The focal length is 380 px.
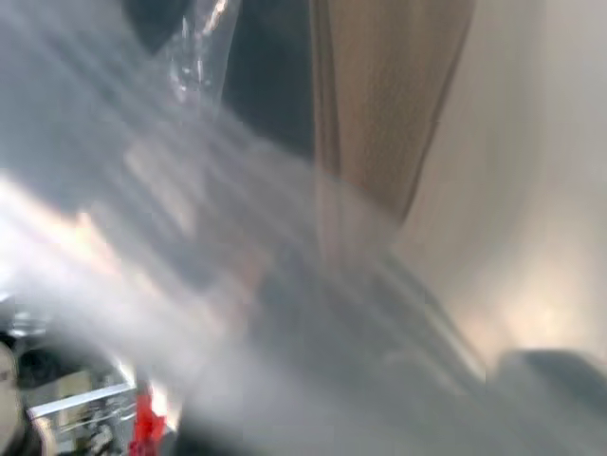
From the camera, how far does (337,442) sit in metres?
0.142

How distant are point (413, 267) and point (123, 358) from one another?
5.53 inches

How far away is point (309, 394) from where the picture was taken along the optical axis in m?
0.155

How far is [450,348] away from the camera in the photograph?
14.0 centimetres

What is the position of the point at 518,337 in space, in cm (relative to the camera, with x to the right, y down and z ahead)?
(8.1, 4.0, 13.6)

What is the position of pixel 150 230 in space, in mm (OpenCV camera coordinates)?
(-72, 1, 180)

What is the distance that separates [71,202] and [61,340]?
0.073m

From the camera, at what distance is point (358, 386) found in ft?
0.483

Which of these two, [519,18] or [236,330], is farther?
[236,330]

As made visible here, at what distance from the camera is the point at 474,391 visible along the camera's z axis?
13.4 cm

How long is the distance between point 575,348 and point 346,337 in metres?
0.079

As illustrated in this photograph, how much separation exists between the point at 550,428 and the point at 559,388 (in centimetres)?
1.4

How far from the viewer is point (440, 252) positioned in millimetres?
157

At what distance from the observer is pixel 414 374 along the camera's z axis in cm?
14.0

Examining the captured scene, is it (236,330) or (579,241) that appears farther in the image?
(236,330)

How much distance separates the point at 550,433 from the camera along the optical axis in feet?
0.407

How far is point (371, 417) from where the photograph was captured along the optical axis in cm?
14.2

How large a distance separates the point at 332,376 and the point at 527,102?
125 mm

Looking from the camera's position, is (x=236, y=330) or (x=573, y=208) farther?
(x=236, y=330)

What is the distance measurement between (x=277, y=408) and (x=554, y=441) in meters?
0.099

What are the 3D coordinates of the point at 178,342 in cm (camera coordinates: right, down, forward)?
(-5.7, 5.4, 17.6)
